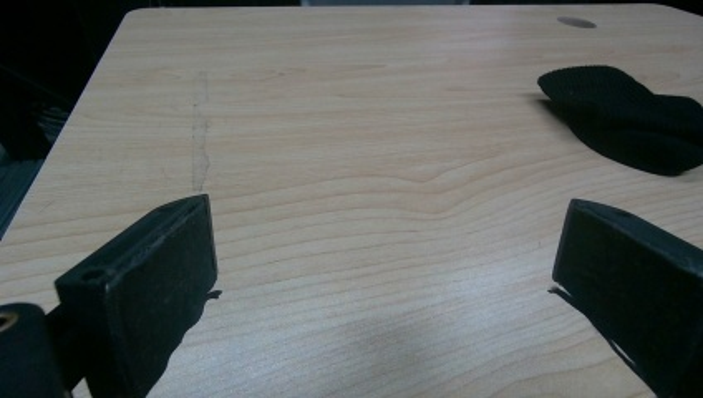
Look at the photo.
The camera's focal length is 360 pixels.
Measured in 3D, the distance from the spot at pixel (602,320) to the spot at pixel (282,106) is 0.229 metres.
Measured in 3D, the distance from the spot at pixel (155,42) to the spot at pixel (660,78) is 0.487 metres.
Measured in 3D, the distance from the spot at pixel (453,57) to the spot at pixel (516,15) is 0.213 metres.
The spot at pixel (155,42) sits 0.337 metres from the camera.
